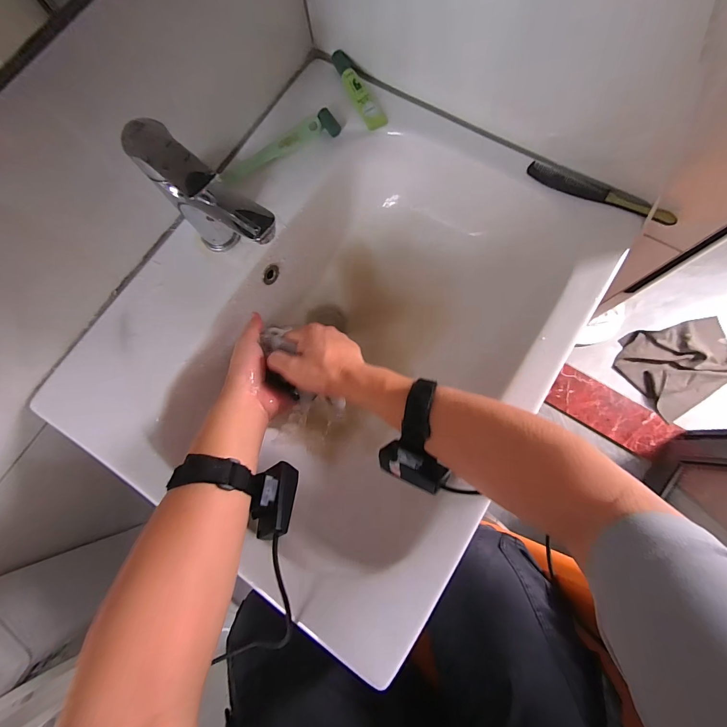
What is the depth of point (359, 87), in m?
0.45
